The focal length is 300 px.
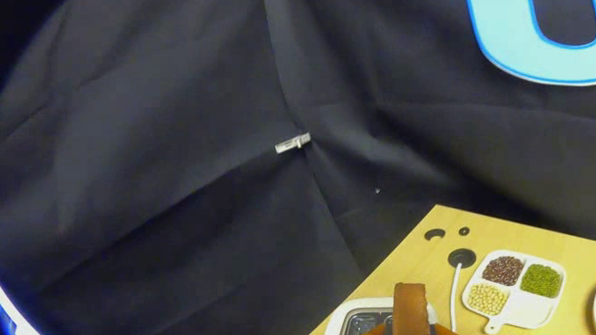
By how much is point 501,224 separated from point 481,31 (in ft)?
1.525

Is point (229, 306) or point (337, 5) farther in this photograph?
point (229, 306)

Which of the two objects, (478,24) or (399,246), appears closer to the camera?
(478,24)

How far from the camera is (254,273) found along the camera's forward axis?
836 millimetres

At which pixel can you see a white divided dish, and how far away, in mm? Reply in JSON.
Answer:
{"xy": [515, 293], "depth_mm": 327}

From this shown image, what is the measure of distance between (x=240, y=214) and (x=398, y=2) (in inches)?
27.82

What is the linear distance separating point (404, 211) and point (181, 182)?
642 mm

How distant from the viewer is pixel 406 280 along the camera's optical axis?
48.5cm

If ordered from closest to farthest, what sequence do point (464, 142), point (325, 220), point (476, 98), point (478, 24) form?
point (478, 24)
point (476, 98)
point (464, 142)
point (325, 220)

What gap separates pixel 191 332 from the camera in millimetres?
721

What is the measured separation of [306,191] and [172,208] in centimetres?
41.6

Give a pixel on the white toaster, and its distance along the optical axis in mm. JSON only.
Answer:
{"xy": [353, 324], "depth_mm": 274}

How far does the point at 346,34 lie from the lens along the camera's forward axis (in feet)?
2.171

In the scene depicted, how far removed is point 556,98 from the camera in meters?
0.353

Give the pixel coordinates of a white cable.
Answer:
(454,292)

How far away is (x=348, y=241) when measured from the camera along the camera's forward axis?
0.981 metres

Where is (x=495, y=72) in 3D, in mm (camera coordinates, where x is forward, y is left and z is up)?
(428, -329, 217)

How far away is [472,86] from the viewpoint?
48.4 centimetres

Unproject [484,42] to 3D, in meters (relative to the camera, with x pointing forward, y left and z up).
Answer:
(0.413, -0.296, 0.276)

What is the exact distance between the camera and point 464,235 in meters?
0.530
